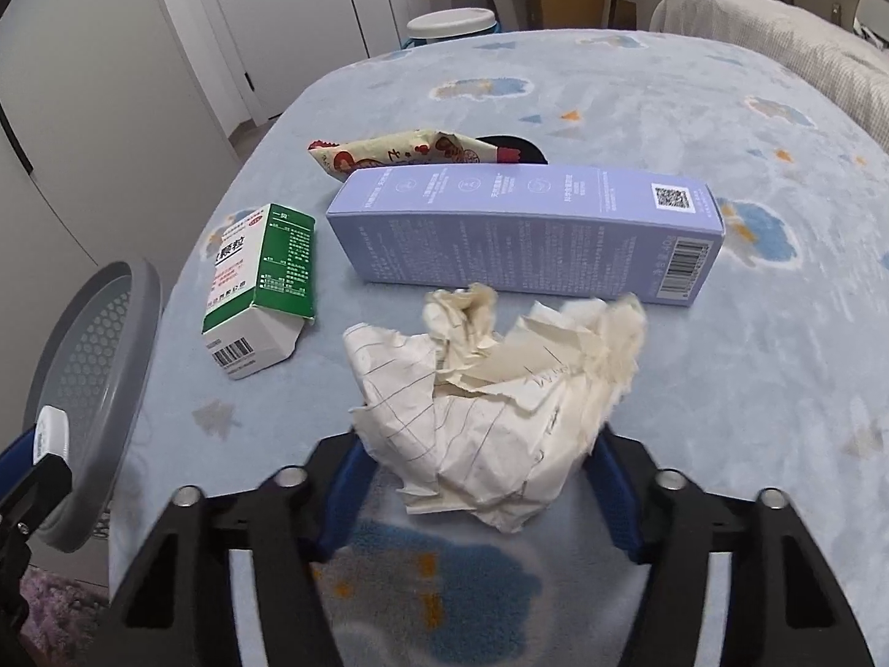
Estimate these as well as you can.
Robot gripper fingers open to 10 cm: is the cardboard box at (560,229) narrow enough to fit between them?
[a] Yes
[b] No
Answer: a
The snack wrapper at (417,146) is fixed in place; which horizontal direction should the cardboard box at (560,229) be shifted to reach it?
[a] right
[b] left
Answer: b
